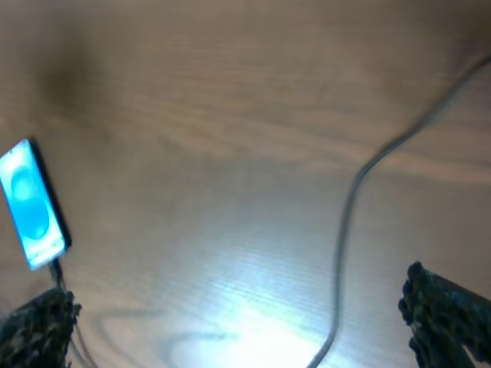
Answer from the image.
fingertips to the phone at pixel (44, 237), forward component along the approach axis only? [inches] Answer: 11.0 inches forward.
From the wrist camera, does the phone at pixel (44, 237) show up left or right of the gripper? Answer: left
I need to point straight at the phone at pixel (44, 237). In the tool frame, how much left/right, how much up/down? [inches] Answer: 9.1 inches left and 6.5 inches down.
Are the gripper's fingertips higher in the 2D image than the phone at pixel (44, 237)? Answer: No.
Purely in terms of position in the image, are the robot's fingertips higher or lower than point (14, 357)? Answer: Higher.
